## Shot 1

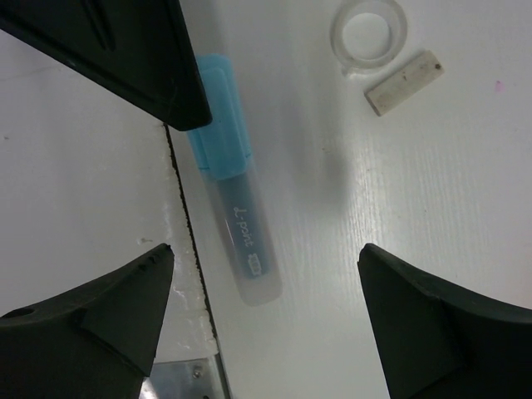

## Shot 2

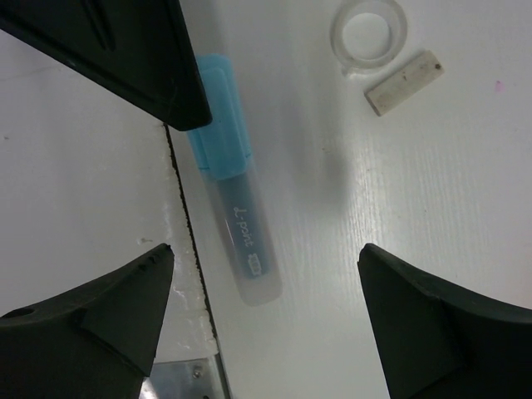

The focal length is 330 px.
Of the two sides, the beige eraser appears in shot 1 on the right.
